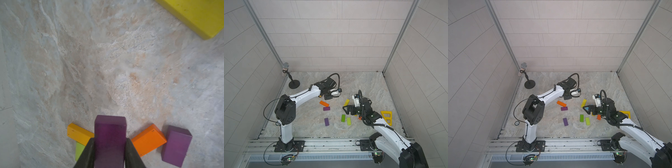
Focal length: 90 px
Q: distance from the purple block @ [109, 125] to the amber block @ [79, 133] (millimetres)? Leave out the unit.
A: 168
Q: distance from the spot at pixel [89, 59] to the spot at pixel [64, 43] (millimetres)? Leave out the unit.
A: 62
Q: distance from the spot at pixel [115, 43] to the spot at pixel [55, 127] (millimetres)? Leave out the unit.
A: 258
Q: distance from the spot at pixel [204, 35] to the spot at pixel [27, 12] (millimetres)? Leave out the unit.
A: 319
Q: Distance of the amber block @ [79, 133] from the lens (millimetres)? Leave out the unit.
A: 208
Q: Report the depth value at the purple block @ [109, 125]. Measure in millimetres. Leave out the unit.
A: 76
